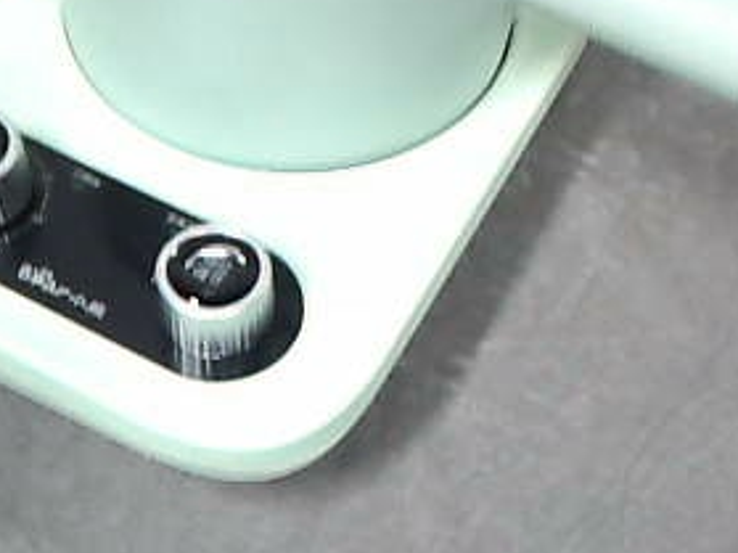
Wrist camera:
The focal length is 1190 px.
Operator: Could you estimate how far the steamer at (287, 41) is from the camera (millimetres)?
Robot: 334 millimetres
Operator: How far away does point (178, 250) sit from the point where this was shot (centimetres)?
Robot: 33.4 centimetres
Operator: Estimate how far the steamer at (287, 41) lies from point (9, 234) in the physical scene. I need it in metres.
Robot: 0.101 metres
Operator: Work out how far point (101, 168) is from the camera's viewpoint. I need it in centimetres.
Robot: 37.4 centimetres
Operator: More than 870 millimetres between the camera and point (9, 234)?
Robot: nope
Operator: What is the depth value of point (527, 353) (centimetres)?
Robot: 41.2 centimetres
